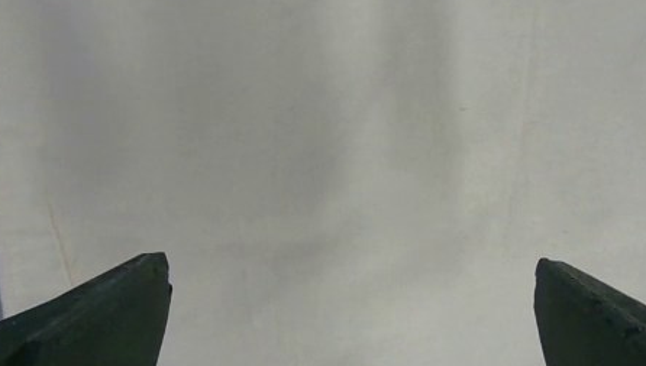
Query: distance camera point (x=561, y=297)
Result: 12.8 centimetres
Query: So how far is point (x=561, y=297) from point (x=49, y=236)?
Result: 21.8 centimetres
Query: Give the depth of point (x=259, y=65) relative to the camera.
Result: 24.7 centimetres
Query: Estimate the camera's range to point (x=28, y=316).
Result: 10.6 centimetres
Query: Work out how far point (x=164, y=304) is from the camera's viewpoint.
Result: 15.2 centimetres
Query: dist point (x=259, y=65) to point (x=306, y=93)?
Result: 2.1 centimetres
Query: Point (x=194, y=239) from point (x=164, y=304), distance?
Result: 11.2 centimetres
